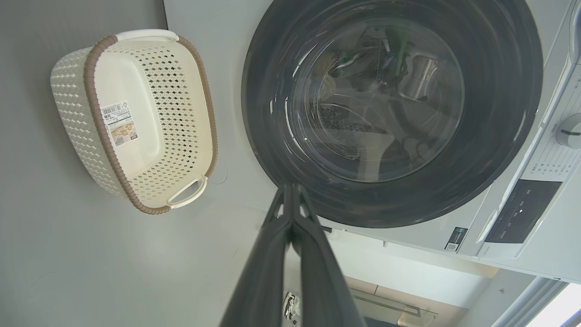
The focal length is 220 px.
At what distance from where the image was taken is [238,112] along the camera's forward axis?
485 millimetres

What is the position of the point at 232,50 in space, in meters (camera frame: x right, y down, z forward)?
(-0.113, -0.212, 0.431)

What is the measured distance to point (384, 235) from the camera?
1.670 ft

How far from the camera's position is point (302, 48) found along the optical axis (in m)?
0.412

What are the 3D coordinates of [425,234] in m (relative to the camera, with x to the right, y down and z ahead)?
(0.297, 0.165, 0.476)

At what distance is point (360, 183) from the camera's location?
1.588 ft

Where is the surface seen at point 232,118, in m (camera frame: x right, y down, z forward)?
(-0.127, -0.088, 0.491)

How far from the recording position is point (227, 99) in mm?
475

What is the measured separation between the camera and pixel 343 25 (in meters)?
0.376

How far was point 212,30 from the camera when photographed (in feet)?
1.391

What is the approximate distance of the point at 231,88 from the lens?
46.4 centimetres

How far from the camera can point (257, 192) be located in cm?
55.2

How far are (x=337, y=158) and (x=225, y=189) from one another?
293 mm

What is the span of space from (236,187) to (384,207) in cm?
35.0
